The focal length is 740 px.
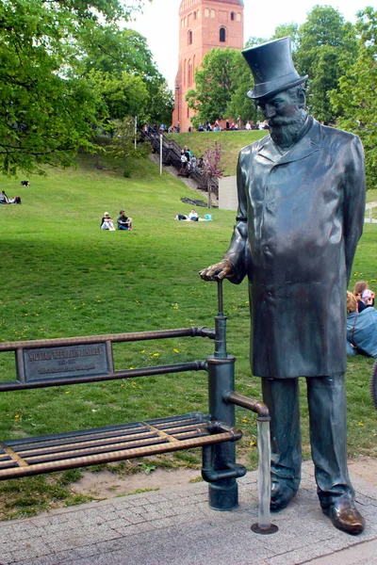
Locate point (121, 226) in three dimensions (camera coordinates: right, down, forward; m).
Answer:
(-2.50, -2.08, 27.31)

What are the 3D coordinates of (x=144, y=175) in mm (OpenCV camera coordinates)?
(-3097, -7560, 52062)

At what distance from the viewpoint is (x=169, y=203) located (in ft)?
131

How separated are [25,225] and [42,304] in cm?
1625

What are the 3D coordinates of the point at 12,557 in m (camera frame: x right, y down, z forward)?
(-0.88, 1.38, 3.69)

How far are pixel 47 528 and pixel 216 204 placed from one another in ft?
137

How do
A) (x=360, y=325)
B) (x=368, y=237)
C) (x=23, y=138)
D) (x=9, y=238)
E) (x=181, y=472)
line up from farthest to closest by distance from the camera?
(x=368, y=237) → (x=9, y=238) → (x=23, y=138) → (x=360, y=325) → (x=181, y=472)

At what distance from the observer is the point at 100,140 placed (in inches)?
2351

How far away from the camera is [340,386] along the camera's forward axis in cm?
422

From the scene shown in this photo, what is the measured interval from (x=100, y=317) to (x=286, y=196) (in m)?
7.57

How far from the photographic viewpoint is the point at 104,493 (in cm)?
477

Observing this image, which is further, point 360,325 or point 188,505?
point 360,325

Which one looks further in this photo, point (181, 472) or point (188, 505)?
point (181, 472)

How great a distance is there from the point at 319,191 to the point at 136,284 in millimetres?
10561

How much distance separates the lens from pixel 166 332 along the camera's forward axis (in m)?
4.41

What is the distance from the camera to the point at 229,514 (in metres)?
4.29

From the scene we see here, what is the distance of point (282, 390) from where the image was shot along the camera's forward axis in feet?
14.2

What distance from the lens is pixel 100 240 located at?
22703 mm

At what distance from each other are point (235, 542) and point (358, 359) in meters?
5.56

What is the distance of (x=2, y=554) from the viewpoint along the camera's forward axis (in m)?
3.73

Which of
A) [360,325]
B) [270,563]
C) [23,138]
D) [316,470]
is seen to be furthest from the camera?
[23,138]

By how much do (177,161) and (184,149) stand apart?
413cm

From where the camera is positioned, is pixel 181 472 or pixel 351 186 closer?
pixel 351 186
